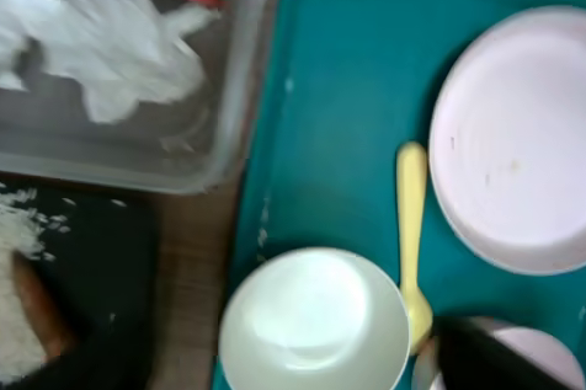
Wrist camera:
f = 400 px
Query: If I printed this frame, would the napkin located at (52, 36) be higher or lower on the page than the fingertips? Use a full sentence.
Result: The napkin located at (52, 36) is higher in the frame.
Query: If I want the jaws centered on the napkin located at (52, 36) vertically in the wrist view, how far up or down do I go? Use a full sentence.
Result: In tool coordinates, the vertical delta from the gripper's pointing axis to the napkin located at (52, 36) is 4.8 centimetres up.
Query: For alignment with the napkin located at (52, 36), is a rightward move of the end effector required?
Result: no
